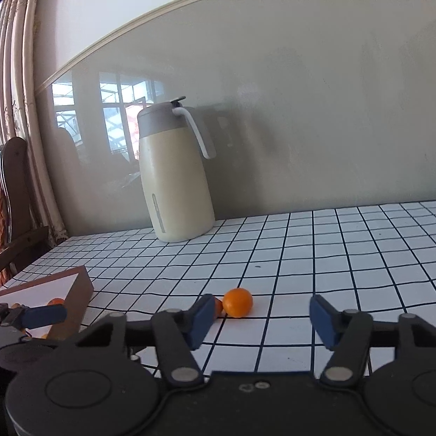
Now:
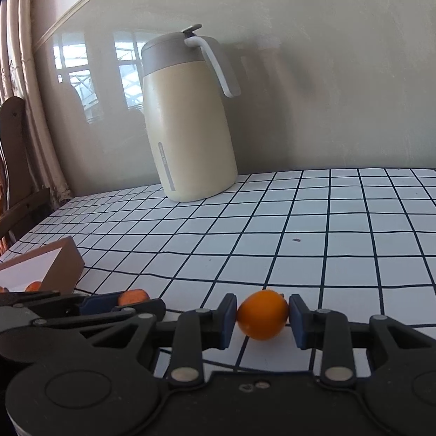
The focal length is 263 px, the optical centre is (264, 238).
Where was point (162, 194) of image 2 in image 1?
[153, 236]
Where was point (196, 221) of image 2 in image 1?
[183, 257]
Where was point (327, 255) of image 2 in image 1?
[278, 275]
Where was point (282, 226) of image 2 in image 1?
[248, 258]
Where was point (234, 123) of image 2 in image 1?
[212, 177]
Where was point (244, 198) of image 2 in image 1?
[220, 238]
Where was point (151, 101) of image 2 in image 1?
[146, 159]
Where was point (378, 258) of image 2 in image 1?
[316, 275]
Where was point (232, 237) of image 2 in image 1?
[211, 266]
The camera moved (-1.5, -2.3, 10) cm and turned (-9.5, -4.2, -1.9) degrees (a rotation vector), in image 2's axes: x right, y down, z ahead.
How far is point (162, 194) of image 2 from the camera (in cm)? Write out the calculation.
In image 1: (153, 236)
Lens distortion: too large to triangulate
Estimated depth ≈ 46.9 cm
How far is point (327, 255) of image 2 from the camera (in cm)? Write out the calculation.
In image 1: (278, 275)
Lens distortion: small
With the camera's turn undone = (278, 275) rotated by (9.5, 4.2, 1.9) degrees = (297, 232)
Parallax in x = 297 - 327 = -30 px
Pixels from centre = 297 - 264 = 33 px
Depth = (focal length * move right - pixels from centre * move ahead) / parallax = (263 * (-1.5) - 33 * 10) / (-30) = (-394.5 - 330) / (-30) = -724.5 / (-30) = 24.1 cm
